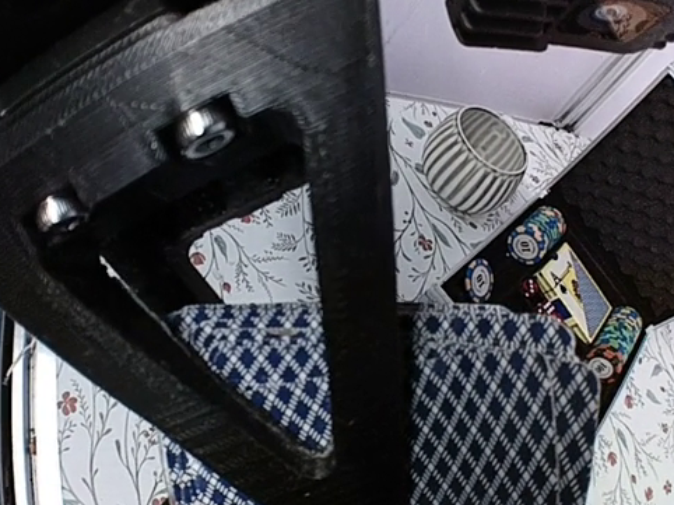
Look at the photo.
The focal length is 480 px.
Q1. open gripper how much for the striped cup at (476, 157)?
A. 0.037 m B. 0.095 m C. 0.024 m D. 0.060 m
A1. B

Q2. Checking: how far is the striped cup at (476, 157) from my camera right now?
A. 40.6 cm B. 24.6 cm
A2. A

